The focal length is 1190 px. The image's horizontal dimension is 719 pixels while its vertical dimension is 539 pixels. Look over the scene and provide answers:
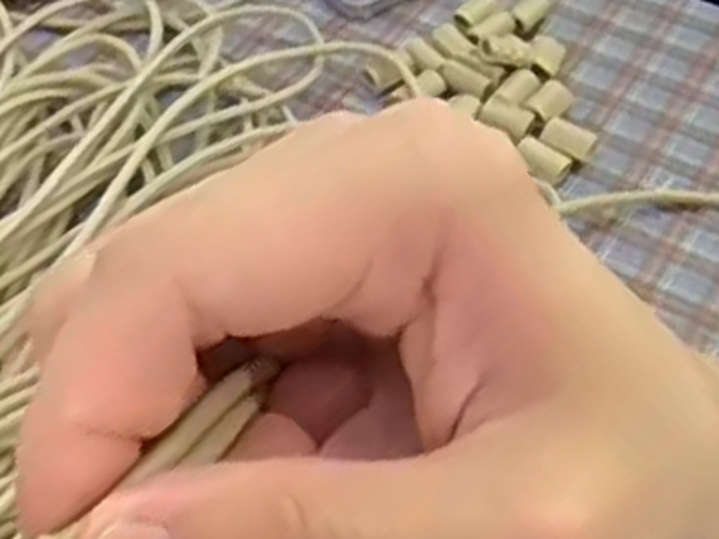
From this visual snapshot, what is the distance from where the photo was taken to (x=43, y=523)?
16.1cm

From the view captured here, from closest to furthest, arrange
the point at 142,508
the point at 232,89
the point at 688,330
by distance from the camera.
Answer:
the point at 142,508 < the point at 688,330 < the point at 232,89

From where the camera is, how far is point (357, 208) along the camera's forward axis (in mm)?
171

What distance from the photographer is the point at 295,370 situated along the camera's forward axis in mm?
206

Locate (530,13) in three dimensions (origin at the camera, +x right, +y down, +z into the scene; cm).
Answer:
(7.1, -10.6, 48.9)

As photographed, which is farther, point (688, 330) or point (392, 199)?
point (688, 330)

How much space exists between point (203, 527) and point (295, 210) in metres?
0.04

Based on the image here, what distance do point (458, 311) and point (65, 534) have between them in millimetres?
63

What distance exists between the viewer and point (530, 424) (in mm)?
168

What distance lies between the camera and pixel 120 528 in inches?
6.21

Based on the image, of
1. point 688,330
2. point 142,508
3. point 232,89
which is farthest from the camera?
point 232,89

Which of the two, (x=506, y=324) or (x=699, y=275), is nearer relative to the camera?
(x=506, y=324)

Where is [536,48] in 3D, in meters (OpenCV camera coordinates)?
(0.071, -0.089, 0.473)

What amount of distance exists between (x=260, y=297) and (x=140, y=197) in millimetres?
273

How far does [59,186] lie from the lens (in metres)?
0.41

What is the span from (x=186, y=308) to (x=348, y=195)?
29 millimetres

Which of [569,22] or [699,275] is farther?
[569,22]

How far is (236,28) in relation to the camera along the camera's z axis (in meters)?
0.51

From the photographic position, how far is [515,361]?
175 mm

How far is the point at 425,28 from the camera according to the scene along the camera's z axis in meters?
0.49

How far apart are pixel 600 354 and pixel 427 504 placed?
36 mm

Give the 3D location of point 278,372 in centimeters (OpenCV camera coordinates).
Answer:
(-1.4, 1.7, 20.6)

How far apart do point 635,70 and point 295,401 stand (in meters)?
0.32
